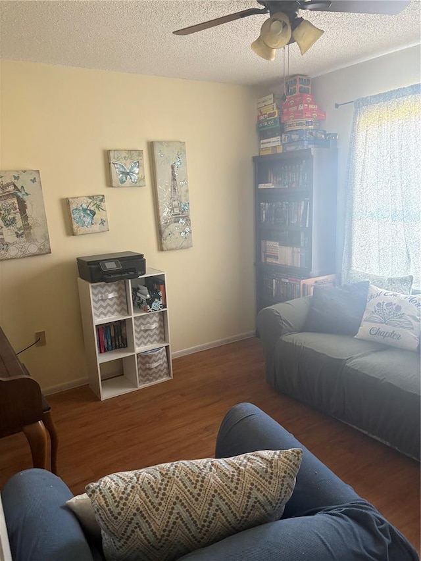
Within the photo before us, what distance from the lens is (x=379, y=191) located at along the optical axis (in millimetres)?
3176

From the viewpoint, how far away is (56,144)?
9.85 feet

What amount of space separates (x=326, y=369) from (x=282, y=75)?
8.22 ft

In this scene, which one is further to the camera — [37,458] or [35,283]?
[35,283]

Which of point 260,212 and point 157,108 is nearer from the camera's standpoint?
point 157,108

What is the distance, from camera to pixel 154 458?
7.91ft

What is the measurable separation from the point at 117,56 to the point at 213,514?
9.31 feet

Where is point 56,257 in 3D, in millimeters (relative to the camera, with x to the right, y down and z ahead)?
(-1164, -174, 3117)

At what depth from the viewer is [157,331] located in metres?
3.34

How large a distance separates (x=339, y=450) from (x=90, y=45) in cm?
287

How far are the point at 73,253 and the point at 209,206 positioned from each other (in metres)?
1.32

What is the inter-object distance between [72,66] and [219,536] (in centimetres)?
310

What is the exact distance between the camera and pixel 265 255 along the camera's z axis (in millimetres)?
4094

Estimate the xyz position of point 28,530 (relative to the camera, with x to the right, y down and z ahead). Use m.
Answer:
(-0.45, 0.62, 1.02)

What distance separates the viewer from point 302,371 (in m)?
2.79

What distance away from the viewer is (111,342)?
326 centimetres

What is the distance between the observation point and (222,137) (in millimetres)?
3785

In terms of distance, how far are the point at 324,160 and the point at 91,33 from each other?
203 cm

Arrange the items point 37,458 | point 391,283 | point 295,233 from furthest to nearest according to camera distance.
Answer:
point 295,233, point 391,283, point 37,458

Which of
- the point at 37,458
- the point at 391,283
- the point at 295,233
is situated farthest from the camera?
the point at 295,233

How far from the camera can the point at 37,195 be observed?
295 centimetres

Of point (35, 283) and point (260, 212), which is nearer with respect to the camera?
point (35, 283)

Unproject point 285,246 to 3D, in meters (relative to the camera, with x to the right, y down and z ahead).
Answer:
(0.70, -0.32, 3.82)
